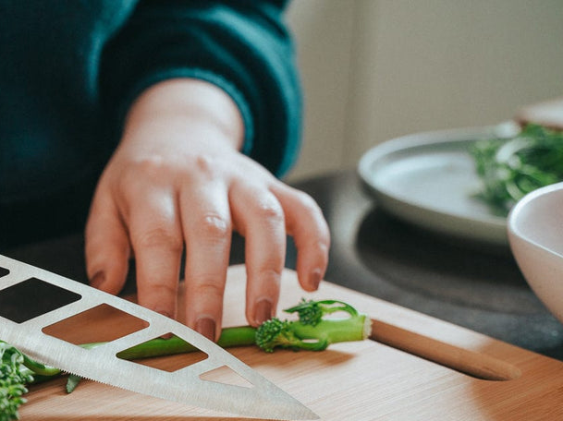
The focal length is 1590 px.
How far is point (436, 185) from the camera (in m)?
0.93
